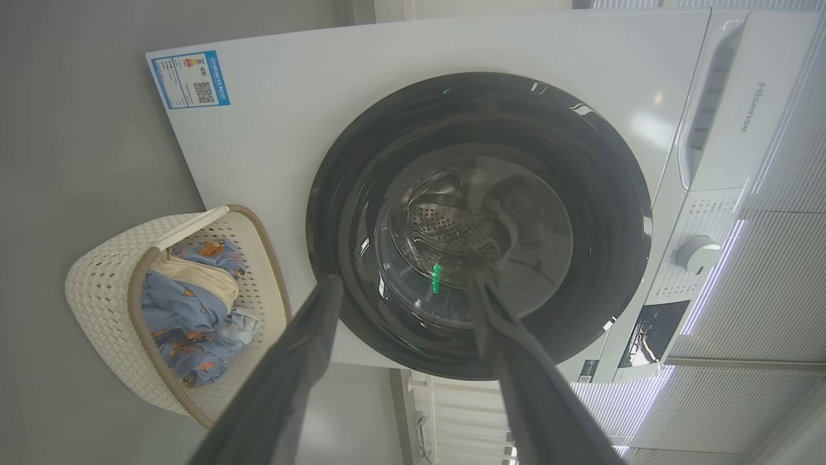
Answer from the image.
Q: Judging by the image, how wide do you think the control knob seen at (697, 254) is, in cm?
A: 5.4cm wide.
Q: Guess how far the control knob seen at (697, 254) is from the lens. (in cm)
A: Around 43.1cm.
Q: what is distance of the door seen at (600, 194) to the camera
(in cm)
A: 39.4cm.
